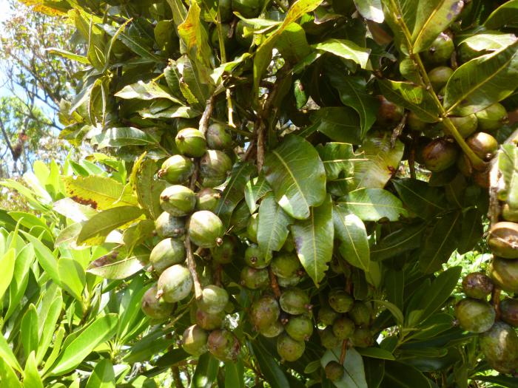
(1) Set the gripper width for the green fruit @ (175, 284): how wide is it?
Solution: Approx. 0.030 metres
(2) Tell me the actual length of the green leaf @ (315, 240).
Solution: Approx. 0.069 metres
(3) What gripper opening do I need for the small unripe fruit @ (474, 315)?
Solution: Approx. 0.032 metres
(4) How long is the cluster of green fruit @ (194, 230) from one end to the other?
Solution: Approx. 0.181 metres
(5) Measure the width of the green leaf @ (315, 240) from the image.
Solution: Approx. 0.031 metres
(6) Estimate the distance from the camera to the green leaf @ (315, 240).
Solution: Approx. 0.496 metres
(7) distance from camera to the small unripe fruit @ (474, 315)?
Solution: Approx. 0.489 metres
